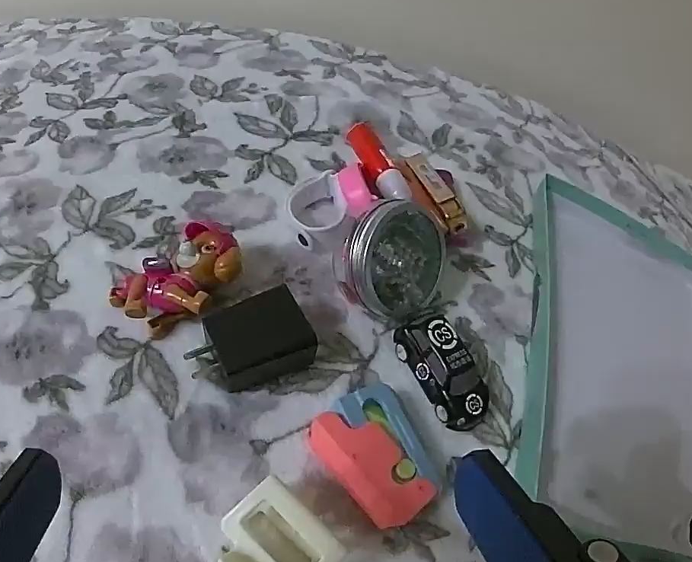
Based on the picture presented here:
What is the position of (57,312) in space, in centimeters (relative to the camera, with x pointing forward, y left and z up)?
(23.9, 17.0, -1.7)

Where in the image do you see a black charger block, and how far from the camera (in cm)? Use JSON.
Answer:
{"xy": [261, 349], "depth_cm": 22.6}

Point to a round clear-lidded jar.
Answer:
(396, 259)

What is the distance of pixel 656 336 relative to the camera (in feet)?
1.08

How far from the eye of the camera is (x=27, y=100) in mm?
367

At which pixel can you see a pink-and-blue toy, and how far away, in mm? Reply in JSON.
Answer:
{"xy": [375, 461], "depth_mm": 209}

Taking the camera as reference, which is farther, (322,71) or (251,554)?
(322,71)

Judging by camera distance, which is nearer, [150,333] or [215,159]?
[150,333]

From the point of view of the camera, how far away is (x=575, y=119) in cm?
54.2

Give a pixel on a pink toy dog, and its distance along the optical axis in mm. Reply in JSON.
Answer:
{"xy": [177, 280], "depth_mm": 243}

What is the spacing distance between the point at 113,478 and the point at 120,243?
155mm

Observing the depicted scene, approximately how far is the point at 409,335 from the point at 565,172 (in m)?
0.30

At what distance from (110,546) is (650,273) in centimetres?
46.9

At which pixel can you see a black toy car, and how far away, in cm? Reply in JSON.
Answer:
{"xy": [445, 369], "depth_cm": 24.4}

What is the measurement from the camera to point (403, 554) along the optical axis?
20.1 cm

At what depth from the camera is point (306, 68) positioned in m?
0.47

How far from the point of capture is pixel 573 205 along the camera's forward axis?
0.39 metres

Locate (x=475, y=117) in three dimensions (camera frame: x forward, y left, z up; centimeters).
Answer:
(46.6, -14.3, 17.3)

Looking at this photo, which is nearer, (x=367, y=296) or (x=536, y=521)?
(x=536, y=521)

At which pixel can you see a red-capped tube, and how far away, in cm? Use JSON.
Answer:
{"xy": [375, 160], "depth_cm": 30.9}

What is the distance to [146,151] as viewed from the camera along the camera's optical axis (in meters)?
0.34

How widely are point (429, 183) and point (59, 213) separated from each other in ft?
0.88

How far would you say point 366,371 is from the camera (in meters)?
0.26
